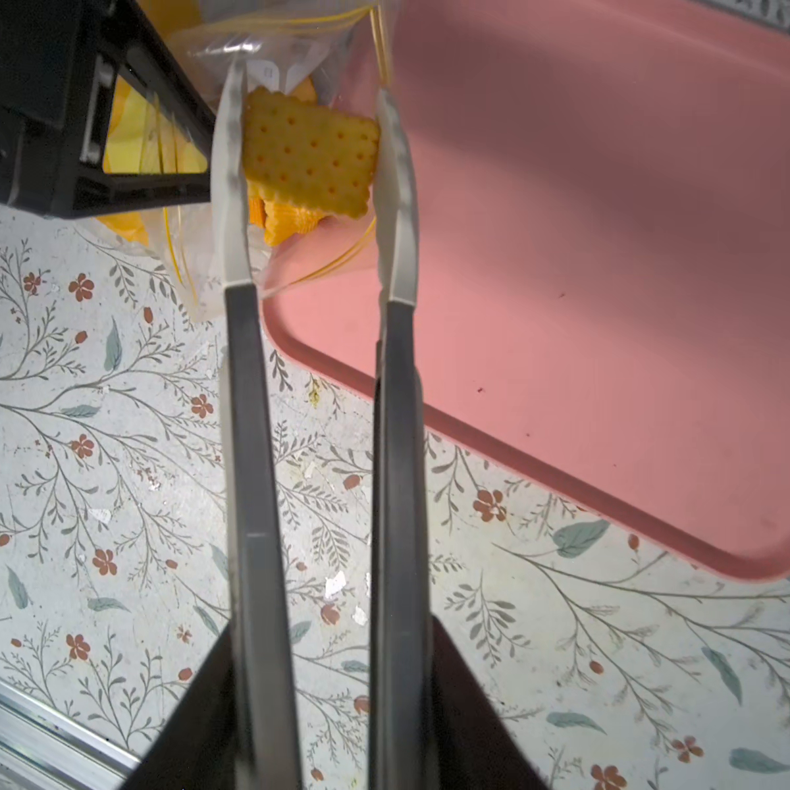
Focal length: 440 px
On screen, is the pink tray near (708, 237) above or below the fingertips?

above

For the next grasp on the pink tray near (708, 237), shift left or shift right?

right

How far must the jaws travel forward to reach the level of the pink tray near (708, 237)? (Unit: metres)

0.165 metres

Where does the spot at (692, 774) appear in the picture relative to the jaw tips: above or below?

below

